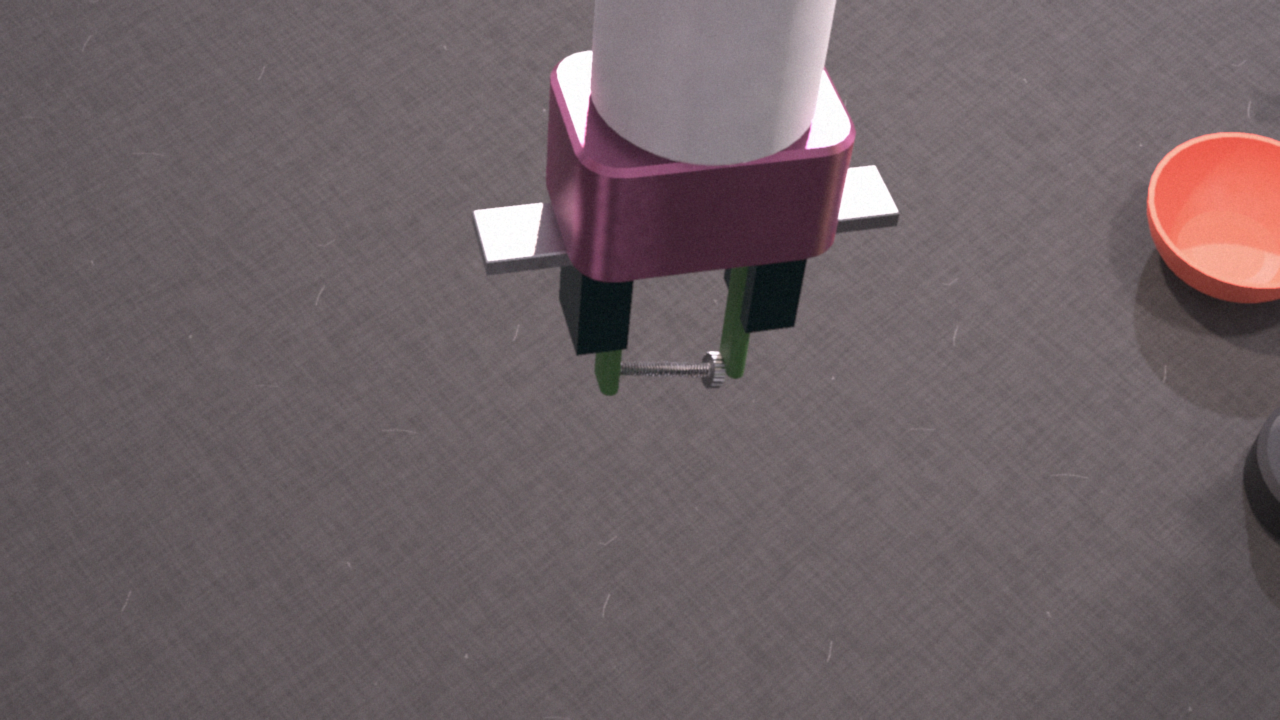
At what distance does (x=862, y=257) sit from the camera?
105.4cm

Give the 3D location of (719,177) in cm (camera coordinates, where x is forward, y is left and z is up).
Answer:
(49.7, -2.2, 5.0)

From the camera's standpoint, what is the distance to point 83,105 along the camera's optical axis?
1.120 meters

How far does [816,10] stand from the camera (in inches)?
18.34

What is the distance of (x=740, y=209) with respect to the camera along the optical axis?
0.508m

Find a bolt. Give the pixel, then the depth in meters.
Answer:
[705, 370], 0.595 meters

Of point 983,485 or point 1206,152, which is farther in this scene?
point 1206,152

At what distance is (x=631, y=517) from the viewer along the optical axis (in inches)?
37.92

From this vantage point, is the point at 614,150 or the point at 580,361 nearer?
the point at 614,150

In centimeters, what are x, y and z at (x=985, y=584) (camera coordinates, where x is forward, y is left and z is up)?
(94.1, -17.8, -11.5)

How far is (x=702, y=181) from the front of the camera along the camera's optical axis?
49.7cm

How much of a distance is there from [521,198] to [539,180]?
0.017 m

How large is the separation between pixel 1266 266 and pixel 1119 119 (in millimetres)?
131

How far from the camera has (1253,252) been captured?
1049 millimetres

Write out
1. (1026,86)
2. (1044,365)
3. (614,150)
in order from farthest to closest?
(1026,86), (1044,365), (614,150)

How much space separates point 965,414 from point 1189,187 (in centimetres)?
20.1

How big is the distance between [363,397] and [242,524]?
97mm

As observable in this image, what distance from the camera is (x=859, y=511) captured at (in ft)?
3.164
